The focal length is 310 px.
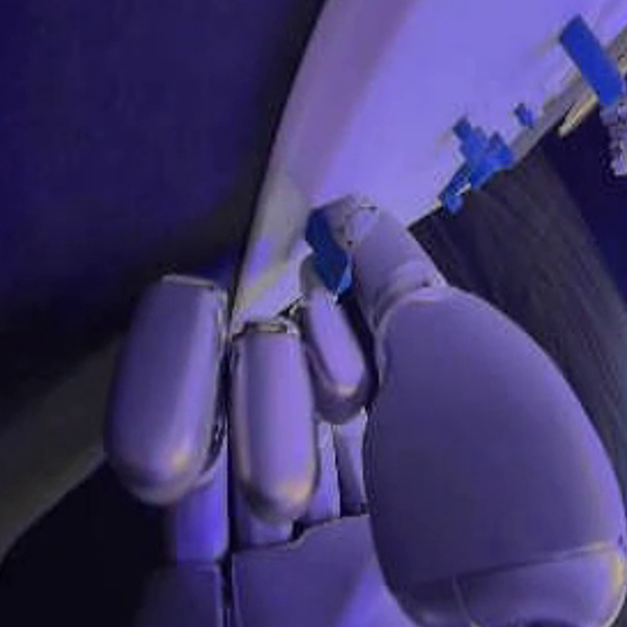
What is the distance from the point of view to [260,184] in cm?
10.0

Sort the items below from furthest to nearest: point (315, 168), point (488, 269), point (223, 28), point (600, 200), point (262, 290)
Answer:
point (600, 200) > point (488, 269) > point (262, 290) > point (315, 168) > point (223, 28)

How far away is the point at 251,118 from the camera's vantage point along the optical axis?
0.074 m

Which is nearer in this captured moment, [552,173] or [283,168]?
[283,168]

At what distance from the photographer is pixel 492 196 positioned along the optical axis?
1167 mm

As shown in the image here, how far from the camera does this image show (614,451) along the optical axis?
0.873 metres

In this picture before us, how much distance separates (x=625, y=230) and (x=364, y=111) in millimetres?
3116

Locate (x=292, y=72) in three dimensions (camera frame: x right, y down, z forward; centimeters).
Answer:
(-0.7, -4.8, 7.0)

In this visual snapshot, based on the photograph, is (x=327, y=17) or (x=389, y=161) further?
(x=389, y=161)

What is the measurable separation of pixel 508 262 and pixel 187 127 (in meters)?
1.216

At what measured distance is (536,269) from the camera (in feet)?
3.620

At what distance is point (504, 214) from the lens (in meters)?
1.153

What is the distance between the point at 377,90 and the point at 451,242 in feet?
3.011

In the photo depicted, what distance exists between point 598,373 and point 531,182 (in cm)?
104.7

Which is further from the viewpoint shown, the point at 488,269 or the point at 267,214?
the point at 488,269

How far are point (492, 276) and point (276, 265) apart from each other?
0.981m

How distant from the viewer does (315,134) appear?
78 mm

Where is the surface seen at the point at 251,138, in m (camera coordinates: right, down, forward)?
(-0.018, -0.038, 0.080)

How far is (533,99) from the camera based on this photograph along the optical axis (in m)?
0.211

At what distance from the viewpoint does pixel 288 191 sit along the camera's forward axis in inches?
4.14

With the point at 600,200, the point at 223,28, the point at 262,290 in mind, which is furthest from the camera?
the point at 600,200

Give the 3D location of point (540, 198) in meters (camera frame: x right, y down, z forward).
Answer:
(1.380, -0.608, 1.520)
